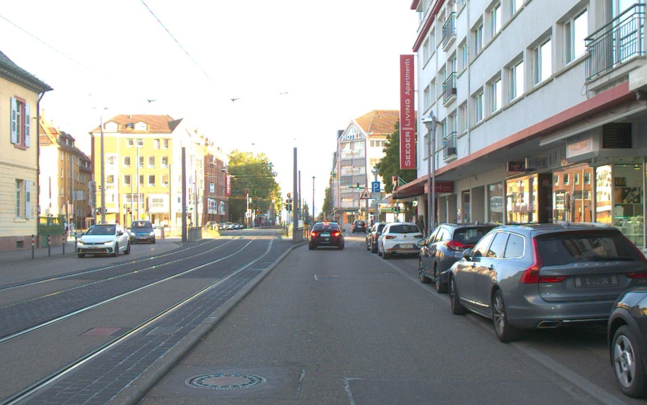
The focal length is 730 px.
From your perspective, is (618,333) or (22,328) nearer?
(618,333)

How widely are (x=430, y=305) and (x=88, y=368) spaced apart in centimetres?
787

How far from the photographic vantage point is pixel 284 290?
16488mm

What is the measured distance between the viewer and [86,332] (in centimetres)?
972

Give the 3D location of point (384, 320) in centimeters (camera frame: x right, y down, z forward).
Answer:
(98, 179, 1154)

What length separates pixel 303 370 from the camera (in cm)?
757

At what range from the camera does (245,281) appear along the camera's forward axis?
59.6ft

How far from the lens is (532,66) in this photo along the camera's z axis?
934 inches

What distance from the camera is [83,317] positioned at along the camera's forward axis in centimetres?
1137

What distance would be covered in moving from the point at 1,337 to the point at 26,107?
3423cm

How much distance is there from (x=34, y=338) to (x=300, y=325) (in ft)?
12.1

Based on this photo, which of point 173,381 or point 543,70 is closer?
point 173,381

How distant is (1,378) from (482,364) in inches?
192

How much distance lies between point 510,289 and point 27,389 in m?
5.70

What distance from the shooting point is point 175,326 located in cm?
1032

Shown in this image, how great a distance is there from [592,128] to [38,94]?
35594 millimetres

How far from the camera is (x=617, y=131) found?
48.8 ft

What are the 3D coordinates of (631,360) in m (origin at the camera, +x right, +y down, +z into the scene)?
(2.78, 1.35, 6.45)

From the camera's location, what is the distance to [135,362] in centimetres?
759

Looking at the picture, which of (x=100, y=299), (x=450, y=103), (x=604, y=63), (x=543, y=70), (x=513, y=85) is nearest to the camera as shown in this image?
(x=100, y=299)

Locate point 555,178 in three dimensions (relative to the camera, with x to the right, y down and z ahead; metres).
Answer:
(6.74, -0.66, 20.94)

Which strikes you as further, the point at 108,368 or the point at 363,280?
the point at 363,280

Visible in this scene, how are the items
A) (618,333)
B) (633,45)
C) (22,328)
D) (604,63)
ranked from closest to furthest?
(618,333)
(22,328)
(633,45)
(604,63)
